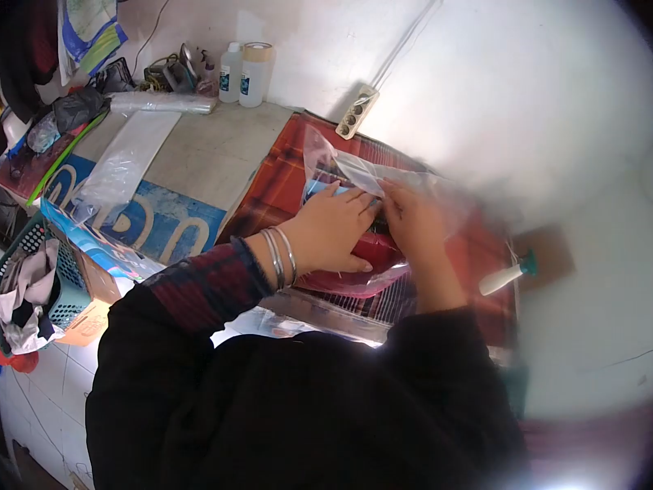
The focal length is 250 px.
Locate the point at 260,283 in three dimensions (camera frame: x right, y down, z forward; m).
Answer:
(-0.068, 0.039, 0.251)

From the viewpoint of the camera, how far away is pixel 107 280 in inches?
35.59

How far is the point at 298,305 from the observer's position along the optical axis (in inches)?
21.42

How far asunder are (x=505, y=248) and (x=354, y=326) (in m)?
0.754

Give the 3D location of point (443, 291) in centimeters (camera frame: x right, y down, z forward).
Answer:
(16.2, 6.3, 31.5)

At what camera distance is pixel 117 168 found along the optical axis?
48.3 centimetres

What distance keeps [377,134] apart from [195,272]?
810 millimetres

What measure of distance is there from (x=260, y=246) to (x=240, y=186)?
1.392 ft

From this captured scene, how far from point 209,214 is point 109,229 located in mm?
295

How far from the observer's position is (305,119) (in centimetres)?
78.3

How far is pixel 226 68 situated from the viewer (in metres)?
0.621

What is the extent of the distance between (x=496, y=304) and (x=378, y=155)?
2.163 ft

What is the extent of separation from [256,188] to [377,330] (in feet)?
1.504

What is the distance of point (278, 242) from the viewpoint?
0.258 m

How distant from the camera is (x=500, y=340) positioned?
2.245ft

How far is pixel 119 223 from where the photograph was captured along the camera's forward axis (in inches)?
18.47

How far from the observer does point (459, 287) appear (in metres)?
0.319

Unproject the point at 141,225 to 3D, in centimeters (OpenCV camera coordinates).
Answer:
(-45.5, -5.4, 49.4)
